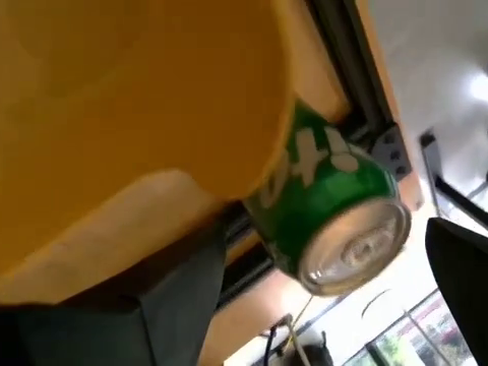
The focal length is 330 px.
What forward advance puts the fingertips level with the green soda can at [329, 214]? 1.4 centimetres
